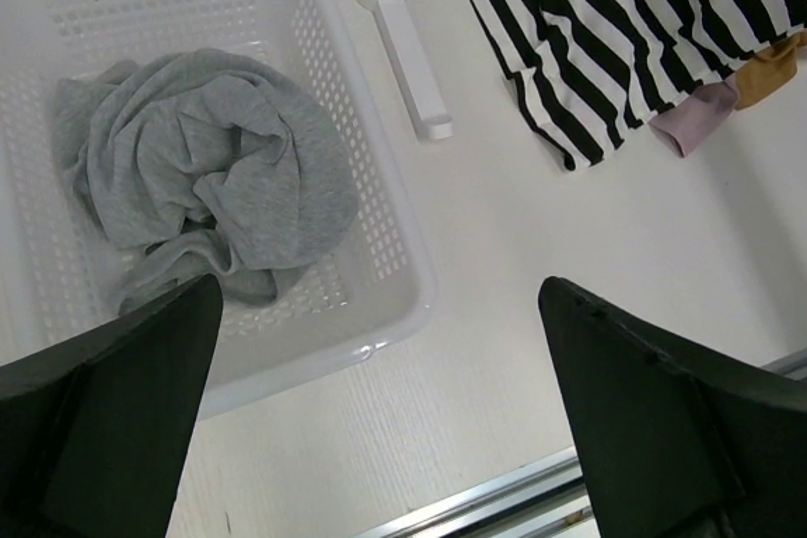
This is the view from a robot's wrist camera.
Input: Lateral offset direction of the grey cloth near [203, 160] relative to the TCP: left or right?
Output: left
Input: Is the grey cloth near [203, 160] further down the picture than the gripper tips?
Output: no
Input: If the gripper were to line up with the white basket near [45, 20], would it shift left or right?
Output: left
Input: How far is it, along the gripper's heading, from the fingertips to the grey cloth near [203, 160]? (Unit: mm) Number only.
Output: 206
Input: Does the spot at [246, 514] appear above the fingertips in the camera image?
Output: no
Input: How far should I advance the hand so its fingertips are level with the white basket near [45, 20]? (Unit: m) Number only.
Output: 0.307
